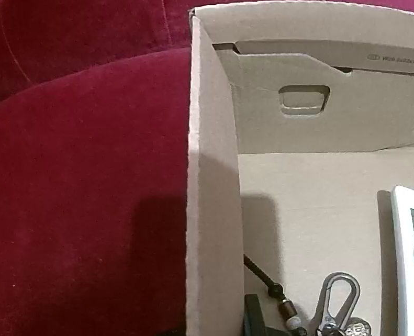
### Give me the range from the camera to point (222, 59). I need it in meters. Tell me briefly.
Maybe 0.162 metres.

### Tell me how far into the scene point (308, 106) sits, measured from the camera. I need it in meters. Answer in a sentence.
It's about 0.189 metres away.

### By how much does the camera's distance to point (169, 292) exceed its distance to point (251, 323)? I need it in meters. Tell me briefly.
About 0.087 metres further away.

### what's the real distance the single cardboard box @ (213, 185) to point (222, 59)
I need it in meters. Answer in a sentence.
I'd say 0.086 metres.

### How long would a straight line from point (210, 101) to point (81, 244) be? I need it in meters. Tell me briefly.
Roughly 0.148 metres in a straight line.

